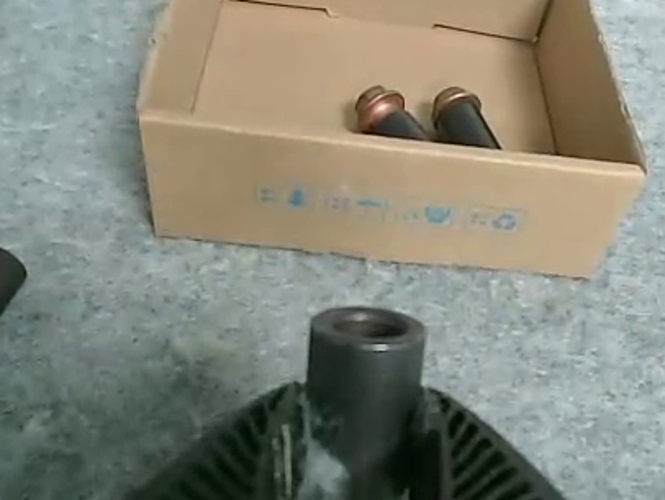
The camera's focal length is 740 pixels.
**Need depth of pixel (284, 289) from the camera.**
I'd say 237mm.

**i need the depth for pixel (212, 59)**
311mm or so.

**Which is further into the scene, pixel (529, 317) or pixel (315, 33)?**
That's pixel (315, 33).

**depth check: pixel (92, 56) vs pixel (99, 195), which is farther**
Pixel (92, 56) is deeper.

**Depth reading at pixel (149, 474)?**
192mm from the camera.

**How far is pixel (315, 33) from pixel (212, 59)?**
Around 50mm, point to point.

